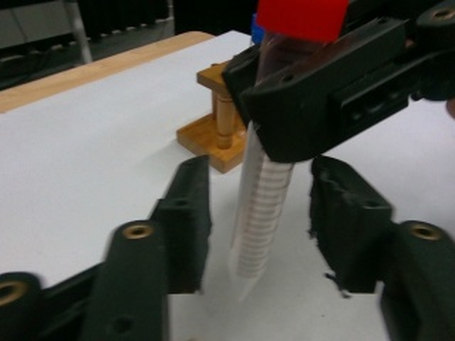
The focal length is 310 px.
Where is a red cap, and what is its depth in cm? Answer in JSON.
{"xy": [303, 19], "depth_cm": 7.1}
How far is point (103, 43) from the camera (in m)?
2.115
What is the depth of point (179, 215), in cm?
7.4
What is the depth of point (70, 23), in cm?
154.4
